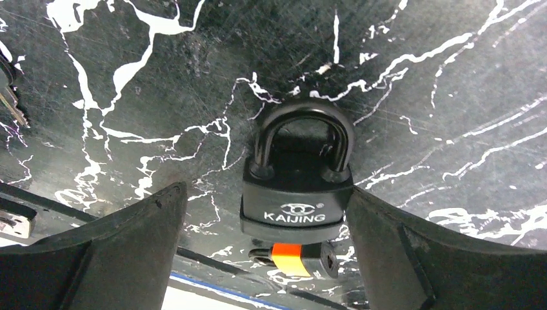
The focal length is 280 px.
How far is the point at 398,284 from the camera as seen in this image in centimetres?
8.8

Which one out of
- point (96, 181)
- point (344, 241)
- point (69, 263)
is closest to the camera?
point (69, 263)

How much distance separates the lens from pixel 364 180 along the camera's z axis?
155 mm

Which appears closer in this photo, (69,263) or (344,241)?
(69,263)

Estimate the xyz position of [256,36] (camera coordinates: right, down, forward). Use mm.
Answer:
(-4, -43, 99)

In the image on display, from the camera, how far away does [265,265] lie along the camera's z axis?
0.250 meters

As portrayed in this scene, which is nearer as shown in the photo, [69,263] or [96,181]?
[69,263]

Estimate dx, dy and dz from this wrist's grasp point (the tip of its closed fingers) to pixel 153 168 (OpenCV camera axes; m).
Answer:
(-0.068, -0.011, 0.021)

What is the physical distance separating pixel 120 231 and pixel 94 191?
0.145m

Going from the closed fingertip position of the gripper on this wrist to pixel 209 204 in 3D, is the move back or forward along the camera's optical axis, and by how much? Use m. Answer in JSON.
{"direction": "forward", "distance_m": 0.048}

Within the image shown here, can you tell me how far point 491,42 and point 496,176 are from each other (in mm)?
80

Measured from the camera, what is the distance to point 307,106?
0.106m

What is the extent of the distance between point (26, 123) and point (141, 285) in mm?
120

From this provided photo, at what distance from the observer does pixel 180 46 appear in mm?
105

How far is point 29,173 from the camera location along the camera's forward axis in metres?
0.195

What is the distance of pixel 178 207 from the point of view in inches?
5.40

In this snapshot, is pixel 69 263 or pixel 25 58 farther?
pixel 25 58

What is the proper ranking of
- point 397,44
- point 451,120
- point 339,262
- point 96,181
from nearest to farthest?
point 397,44
point 451,120
point 96,181
point 339,262

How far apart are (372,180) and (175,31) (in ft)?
0.396

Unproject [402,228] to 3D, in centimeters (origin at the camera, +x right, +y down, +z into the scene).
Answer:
(4.2, 2.2, 8.7)

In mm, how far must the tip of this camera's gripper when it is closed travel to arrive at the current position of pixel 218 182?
38

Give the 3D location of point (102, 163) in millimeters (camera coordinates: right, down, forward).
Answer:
(-104, 4, 174)

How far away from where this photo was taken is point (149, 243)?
4.10 inches

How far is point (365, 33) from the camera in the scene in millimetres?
93

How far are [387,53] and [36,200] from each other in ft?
0.968

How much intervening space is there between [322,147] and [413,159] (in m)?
0.046

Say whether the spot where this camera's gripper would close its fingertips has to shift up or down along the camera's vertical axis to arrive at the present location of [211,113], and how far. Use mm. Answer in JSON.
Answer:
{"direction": "up", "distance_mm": 38}
